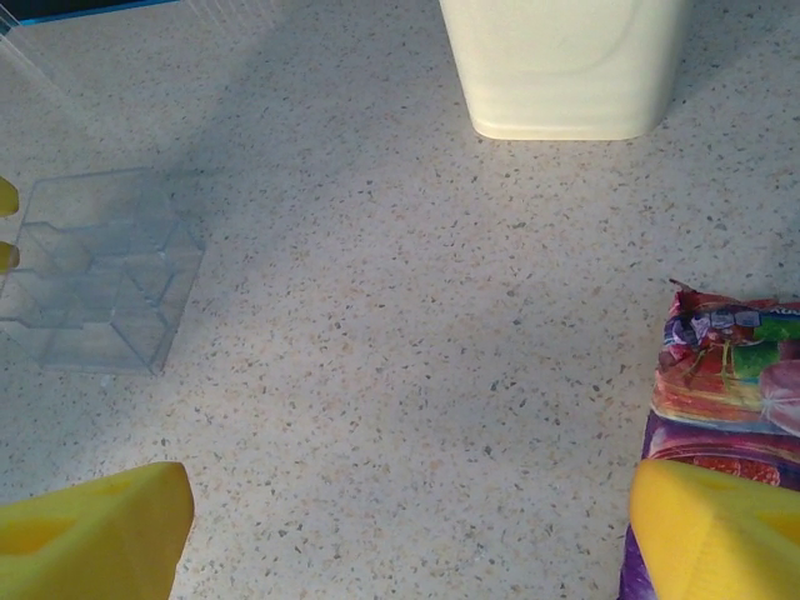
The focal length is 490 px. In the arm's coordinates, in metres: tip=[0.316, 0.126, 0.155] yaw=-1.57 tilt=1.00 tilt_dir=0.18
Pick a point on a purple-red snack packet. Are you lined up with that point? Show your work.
Purple-red snack packet: pixel (731, 375)
Going straight down, the gripper lands at: (498, 538)
Gap right in the picture: about 0.096 m
Gap up in the picture: about 0.050 m
Picture right, in the arm's axes = (cos(yaw), sin(yaw)) = (cos(-1.57), sin(-1.57)) = (0.001, -1.000)
Picture up, in the arm's axes = (-sin(yaw), cos(yaw)) = (1.000, 0.001)
Move = gap right * picture right + gap up * picture up = 0.096 * (0.001, -1.000) + 0.050 * (1.000, 0.001) = (0.050, -0.096) m
New position = tip + move = (0.316, 0.126) + (0.050, -0.096) = (0.366, 0.030) m
Distance to move = sqrt(0.050^2 + (-0.096)^2) = 0.108 m
Lined up (within 0.02 m)? 0.108 >= 0.02, so no
